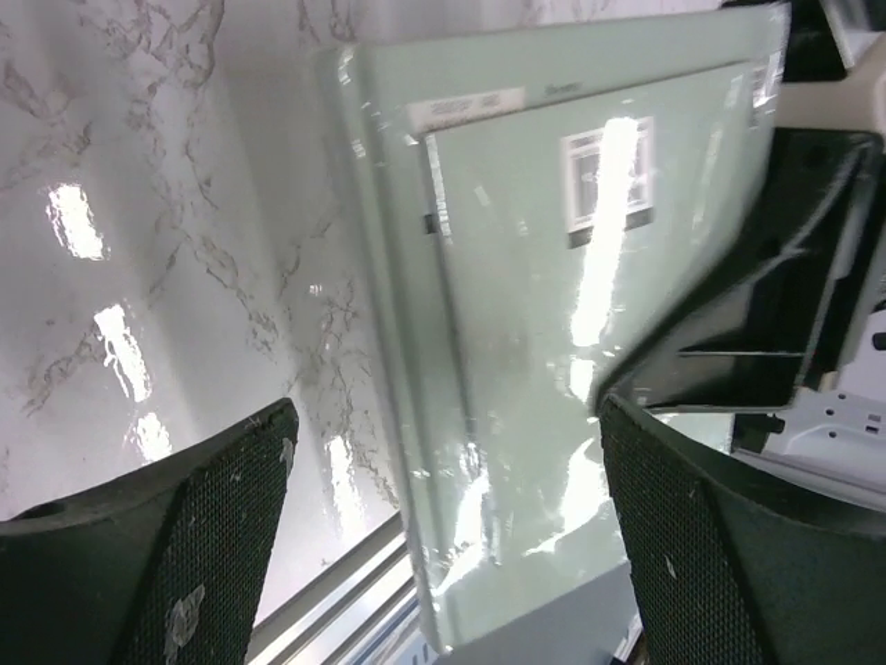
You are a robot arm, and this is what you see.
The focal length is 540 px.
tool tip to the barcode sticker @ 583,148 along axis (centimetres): 6
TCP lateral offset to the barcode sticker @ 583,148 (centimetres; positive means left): -4
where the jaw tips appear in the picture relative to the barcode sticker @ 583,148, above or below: below
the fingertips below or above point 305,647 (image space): above
